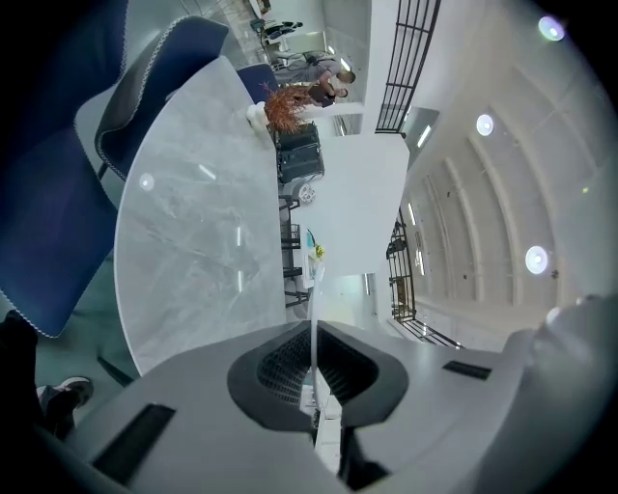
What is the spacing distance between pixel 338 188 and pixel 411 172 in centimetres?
464.6

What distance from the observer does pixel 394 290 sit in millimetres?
4602

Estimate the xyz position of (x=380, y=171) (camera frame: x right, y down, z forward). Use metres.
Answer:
(1.841, -2.045, 3.343)

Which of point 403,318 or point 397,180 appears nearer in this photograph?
point 397,180

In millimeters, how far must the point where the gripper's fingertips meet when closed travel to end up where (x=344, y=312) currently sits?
5778

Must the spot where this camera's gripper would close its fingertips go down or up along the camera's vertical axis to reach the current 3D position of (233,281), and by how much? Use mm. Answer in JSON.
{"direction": "down", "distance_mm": 33}

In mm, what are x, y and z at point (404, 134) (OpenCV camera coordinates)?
(3050, -3750, 3540)

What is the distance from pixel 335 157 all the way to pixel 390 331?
500.0 cm

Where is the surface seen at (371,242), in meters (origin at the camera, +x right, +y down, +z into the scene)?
(1.390, -0.142, 3.200)

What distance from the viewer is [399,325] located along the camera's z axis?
3.496 metres

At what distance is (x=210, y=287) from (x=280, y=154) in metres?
3.525

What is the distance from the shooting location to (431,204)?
5.408m

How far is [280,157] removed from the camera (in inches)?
115.65

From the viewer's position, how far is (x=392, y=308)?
14.693 feet

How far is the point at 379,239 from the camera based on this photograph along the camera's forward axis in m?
3.191

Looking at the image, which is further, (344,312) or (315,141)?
(344,312)

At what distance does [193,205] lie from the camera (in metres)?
0.245

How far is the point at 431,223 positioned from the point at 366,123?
5.154 metres

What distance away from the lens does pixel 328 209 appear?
3.345 metres

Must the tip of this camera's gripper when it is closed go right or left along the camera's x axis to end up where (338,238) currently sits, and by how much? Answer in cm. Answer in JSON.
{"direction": "right", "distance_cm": 62.2}

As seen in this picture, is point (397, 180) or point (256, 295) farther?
point (397, 180)

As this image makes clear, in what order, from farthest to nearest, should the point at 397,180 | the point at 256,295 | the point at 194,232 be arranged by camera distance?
the point at 397,180 → the point at 256,295 → the point at 194,232

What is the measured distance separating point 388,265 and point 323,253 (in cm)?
360.5

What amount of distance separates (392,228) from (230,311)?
3642 millimetres

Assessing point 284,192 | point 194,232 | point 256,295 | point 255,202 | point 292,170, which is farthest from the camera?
point 292,170

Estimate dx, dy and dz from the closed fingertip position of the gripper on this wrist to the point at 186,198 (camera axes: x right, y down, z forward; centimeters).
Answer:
(-25.2, -15.3, 11.7)

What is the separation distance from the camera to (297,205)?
2123 millimetres
